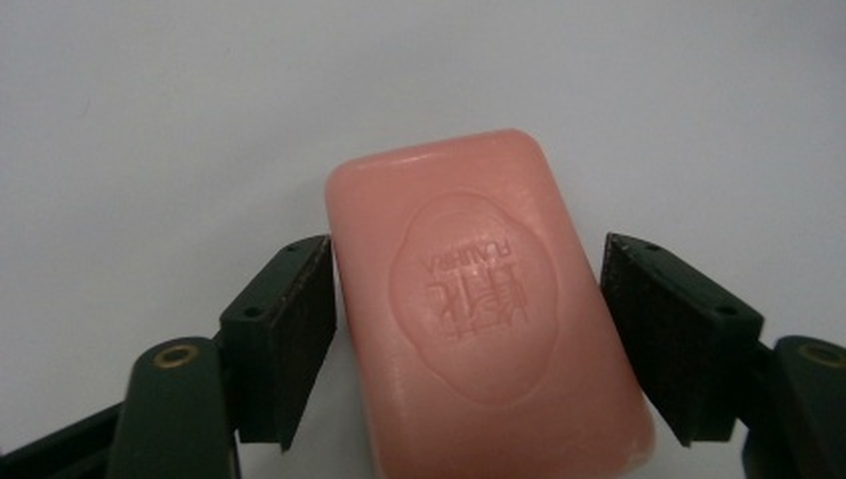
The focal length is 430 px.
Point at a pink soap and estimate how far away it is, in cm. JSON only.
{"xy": [503, 398], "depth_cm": 7.9}
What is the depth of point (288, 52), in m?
0.145
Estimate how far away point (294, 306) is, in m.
0.072
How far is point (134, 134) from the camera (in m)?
0.133
